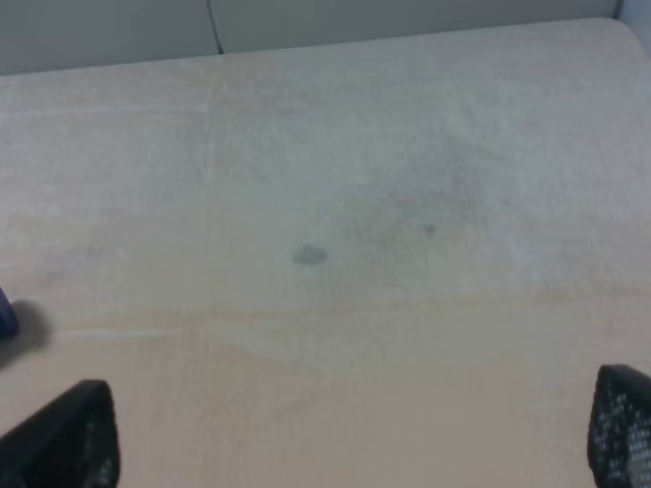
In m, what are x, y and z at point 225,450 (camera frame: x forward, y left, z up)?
(0.371, 0.061, -0.122)

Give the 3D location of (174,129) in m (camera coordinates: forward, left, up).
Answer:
(0.579, 0.142, 0.108)

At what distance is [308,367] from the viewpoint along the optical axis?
40.5 cm

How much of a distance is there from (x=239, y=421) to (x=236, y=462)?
2.5cm

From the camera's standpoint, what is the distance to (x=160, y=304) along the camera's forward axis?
44.5 cm

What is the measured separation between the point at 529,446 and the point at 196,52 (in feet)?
1.651

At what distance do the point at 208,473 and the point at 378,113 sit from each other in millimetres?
356

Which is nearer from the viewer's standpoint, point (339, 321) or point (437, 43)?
point (339, 321)

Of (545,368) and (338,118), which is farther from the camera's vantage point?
(338,118)

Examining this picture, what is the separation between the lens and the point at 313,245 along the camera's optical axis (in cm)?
47.5

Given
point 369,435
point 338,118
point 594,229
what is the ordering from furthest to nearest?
1. point 338,118
2. point 594,229
3. point 369,435

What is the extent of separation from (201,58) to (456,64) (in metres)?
0.264

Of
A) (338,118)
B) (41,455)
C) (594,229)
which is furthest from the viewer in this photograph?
(338,118)

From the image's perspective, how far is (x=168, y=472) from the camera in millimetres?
364

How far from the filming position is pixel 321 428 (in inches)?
14.83

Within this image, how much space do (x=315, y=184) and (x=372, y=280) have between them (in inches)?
4.44

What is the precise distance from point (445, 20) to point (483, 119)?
15.2 cm

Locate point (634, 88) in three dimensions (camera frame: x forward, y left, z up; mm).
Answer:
(582, -285, 145)

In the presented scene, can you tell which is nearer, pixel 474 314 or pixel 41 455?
pixel 41 455

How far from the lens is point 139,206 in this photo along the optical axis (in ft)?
1.685

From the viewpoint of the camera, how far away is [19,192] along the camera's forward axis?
0.532 metres

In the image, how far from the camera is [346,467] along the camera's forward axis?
0.361 meters

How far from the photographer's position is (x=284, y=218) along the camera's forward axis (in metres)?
0.496
